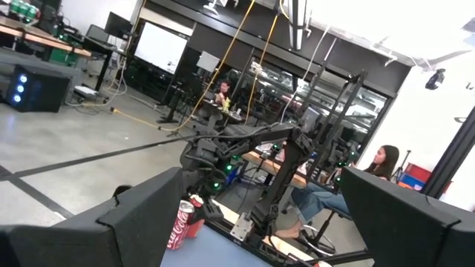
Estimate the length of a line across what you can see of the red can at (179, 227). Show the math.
True span ≈ 13.8 cm
Edges: (173, 249), (188, 202)
Apparent span = √((188 - 173)² + (249 - 202)²) = 49 px
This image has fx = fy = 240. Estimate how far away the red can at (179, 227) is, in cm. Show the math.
Depth = focal length · true span / apparent span = 240 · 13.8 / 49 = 67.6 cm
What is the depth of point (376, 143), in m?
4.307
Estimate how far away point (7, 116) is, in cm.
259.6
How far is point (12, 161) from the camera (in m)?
1.993
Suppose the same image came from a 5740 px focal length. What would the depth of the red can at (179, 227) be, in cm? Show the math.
Depth = focal length · true span / apparent span = 5740 · 13.8 / 49 = 1616.6 cm
